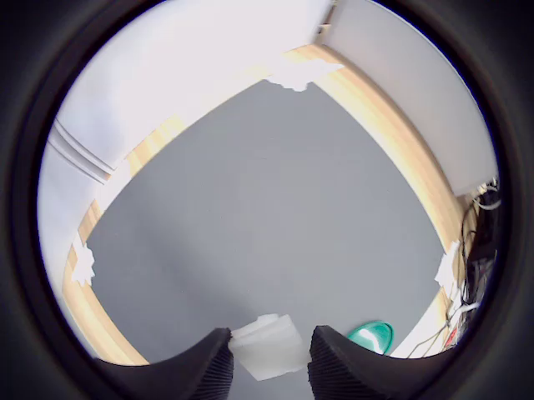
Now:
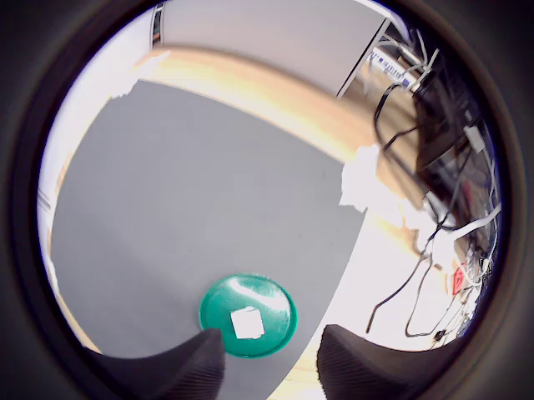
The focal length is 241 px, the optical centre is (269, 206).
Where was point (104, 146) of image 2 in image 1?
[272, 154]
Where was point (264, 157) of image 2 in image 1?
[417, 239]
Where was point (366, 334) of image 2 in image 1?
hidden
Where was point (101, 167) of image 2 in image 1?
[267, 183]
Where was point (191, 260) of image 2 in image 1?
[354, 309]
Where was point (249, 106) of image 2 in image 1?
[417, 187]
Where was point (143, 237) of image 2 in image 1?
[320, 286]
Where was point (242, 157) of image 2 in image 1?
[407, 235]
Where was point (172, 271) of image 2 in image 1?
[335, 316]
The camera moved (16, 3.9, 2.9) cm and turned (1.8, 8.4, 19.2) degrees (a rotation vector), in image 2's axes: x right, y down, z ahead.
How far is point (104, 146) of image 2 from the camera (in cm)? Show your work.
Same point in image 1: (272, 154)
Lens distortion: too large to triangulate
Estimated depth: about 20.2 cm
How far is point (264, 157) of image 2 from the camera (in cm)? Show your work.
Same point in image 1: (417, 239)
Lens distortion: too large to triangulate
Estimated depth: about 22.7 cm
